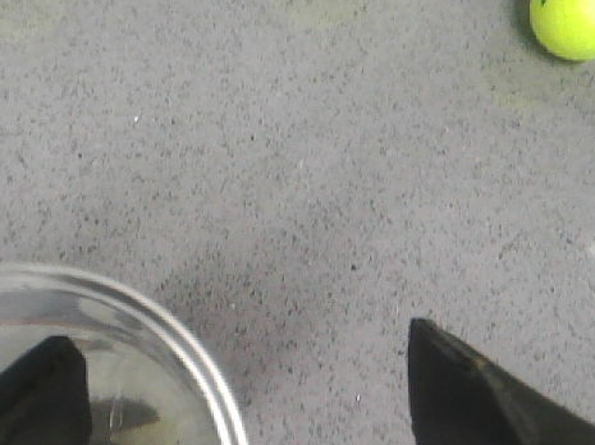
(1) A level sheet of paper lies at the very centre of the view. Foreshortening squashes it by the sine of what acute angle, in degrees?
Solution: around 64 deg
